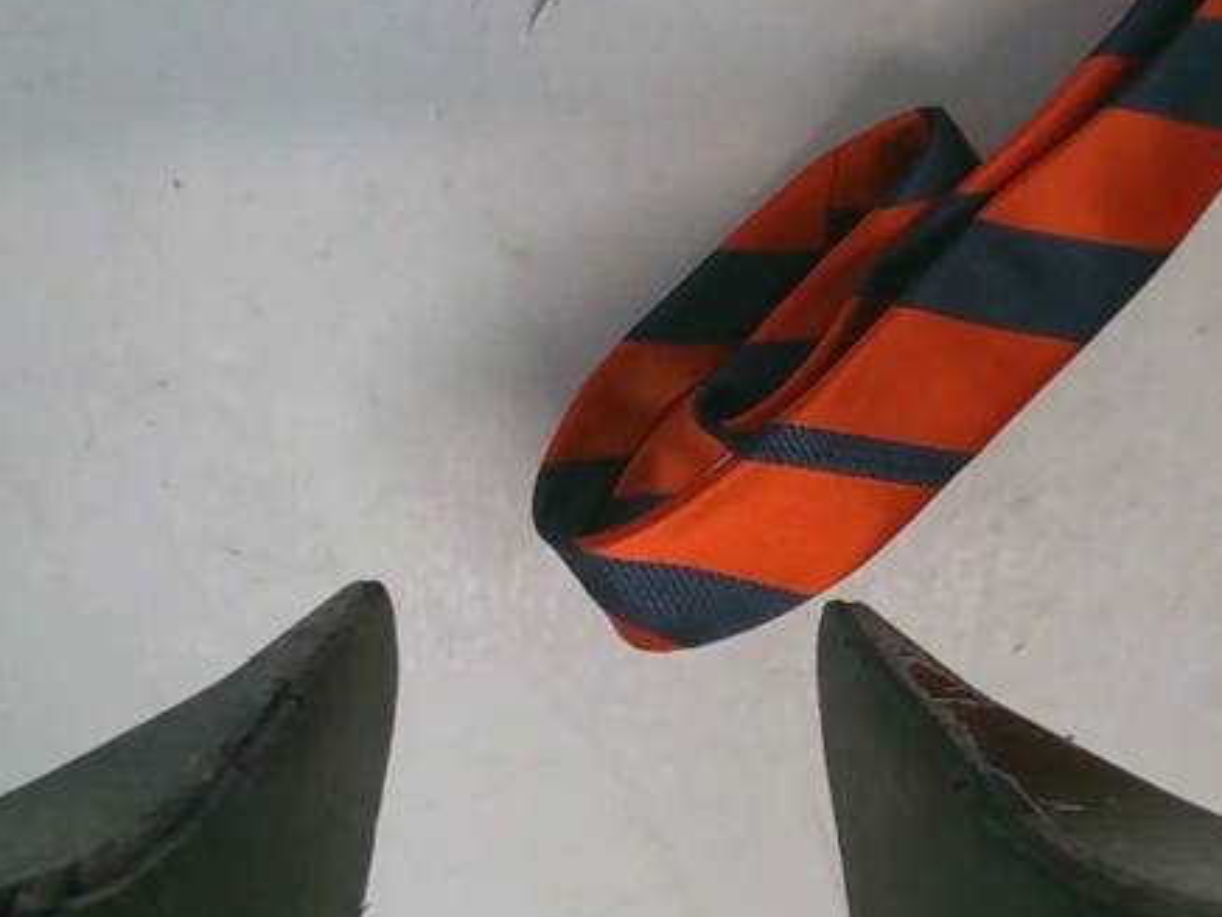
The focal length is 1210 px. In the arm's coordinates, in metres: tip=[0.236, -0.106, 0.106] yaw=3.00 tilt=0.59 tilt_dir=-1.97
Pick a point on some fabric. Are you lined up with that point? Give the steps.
Fabric: pixel (766, 430)
Where the gripper would land: (515, 420)
Error right in the picture ≈ 0.039 m
Error up in the picture ≈ 0.009 m
Picture right, in the arm's axes = (cos(yaw), sin(yaw)) = (cos(3.00), sin(3.00)) = (-0.990, 0.141)
Picture up, in the arm's axes = (-sin(yaw), cos(yaw)) = (-0.141, -0.990)
Move = error right × picture right + error up × picture up = 0.039 × (-0.990, 0.141) + 0.009 × (-0.141, -0.990) = (-0.040, -0.003) m
Goal = tip + move = (0.236, -0.106) + (-0.040, -0.003) = (0.196, -0.109) m
Length of the move = √((-0.040)² + (-0.003)²) = 0.040 m
Lined up (within 0.02 m)? 0.040 ≥ 0.02, so no
